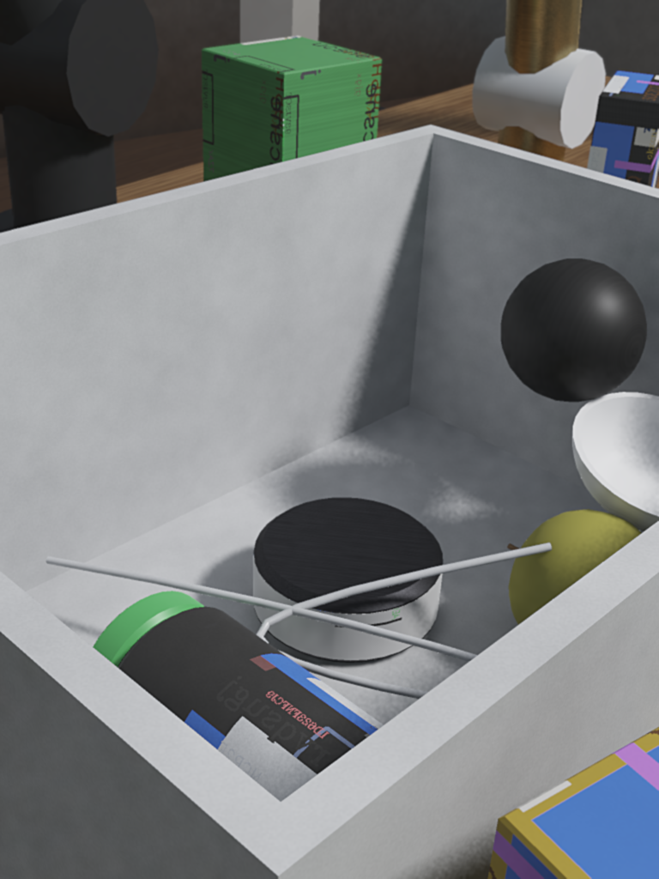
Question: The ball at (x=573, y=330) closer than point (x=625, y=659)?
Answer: no

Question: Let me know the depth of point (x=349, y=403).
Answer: Roughly 649 mm.

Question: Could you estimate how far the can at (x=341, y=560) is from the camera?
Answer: The can at (x=341, y=560) sits about 495 mm away.

